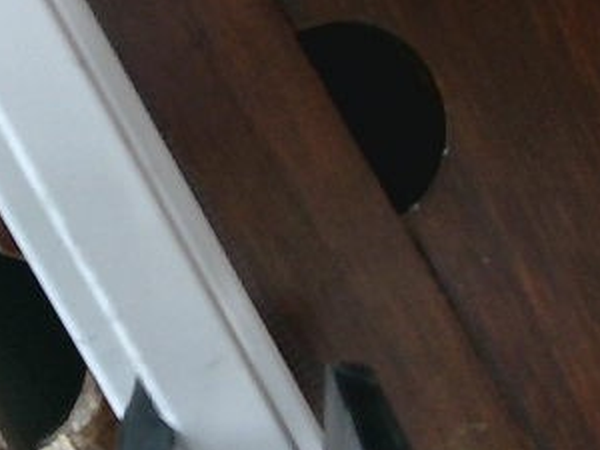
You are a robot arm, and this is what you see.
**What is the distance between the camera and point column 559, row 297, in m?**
0.185m

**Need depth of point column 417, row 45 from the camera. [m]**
0.172m

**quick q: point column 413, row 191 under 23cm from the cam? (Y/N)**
Y

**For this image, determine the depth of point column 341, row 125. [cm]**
17.1cm

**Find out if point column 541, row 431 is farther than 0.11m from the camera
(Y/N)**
Y

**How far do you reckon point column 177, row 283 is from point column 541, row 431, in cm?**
8.8cm

